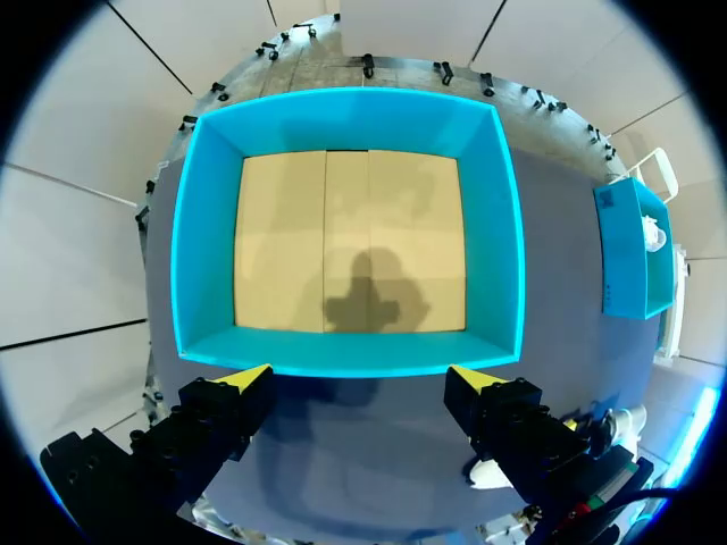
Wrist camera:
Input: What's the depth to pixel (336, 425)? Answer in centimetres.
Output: 34.3
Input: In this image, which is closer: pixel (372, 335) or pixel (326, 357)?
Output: pixel (326, 357)
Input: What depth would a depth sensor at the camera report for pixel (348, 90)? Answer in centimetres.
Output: 20.5
